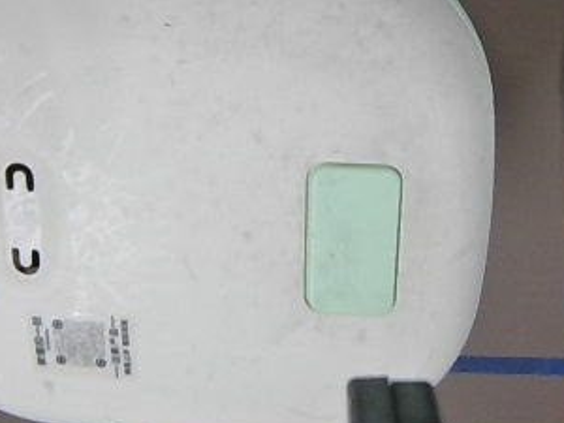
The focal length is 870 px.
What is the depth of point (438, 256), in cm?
24.4
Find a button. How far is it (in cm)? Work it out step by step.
Location: (354, 235)
Edges: (305, 237), (399, 241)
Apparent span = √((399 - 305)² + (241 - 237)²) = 94 px
True span ≈ 2.6 cm
Depth = focal length × true span / apparent span = 870 × 2.6 / 94 = 24.1 cm
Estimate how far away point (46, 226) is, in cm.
24.7
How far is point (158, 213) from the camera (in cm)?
24.2
